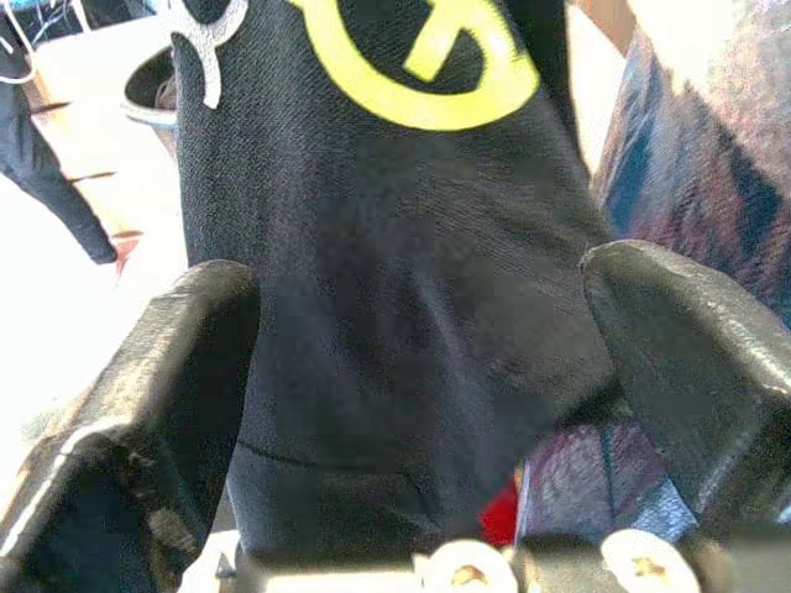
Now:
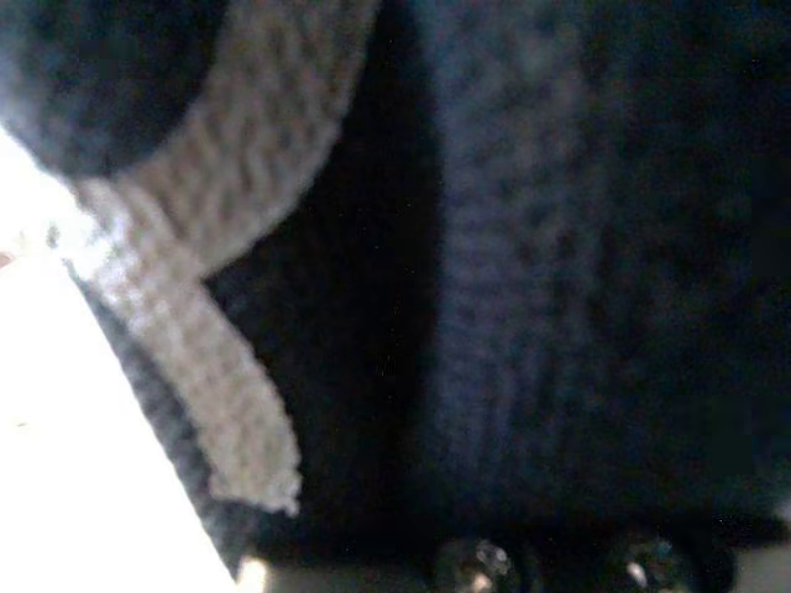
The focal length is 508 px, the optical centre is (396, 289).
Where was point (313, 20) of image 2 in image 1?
out of view
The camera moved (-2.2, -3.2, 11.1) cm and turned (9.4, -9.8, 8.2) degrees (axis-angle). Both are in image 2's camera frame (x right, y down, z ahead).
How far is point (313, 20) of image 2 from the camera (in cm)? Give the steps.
In image 1: out of view, so can't triangulate
Depth by eye ≈ 5.8 cm
